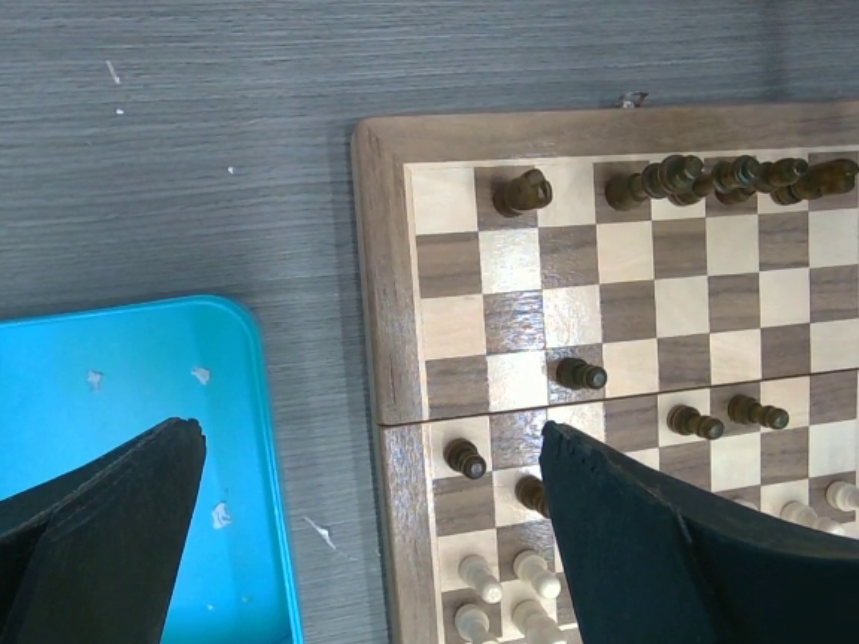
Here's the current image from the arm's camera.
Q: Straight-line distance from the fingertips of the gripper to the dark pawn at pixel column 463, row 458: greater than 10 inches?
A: No.
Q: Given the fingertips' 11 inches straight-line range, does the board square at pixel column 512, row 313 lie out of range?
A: No.
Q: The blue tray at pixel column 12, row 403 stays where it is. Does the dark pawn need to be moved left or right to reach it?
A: left
